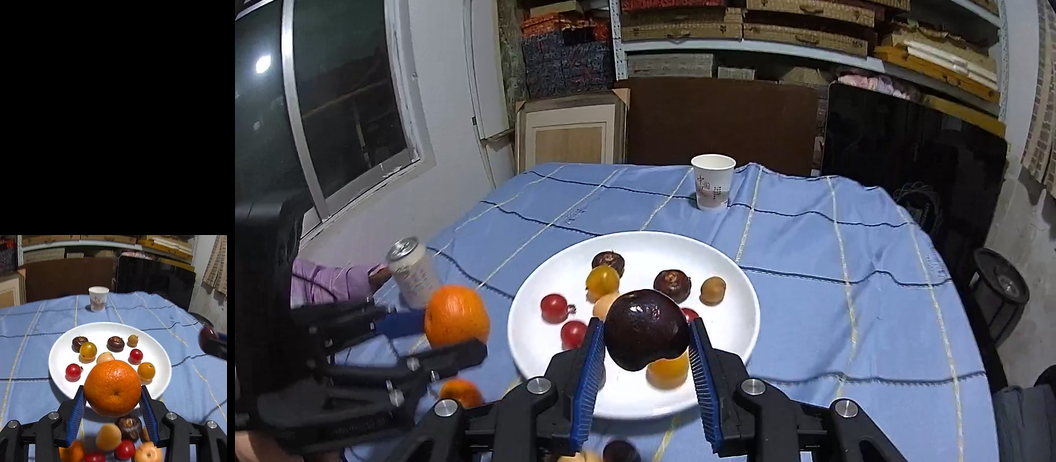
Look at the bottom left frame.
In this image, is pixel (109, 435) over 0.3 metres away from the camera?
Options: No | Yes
No
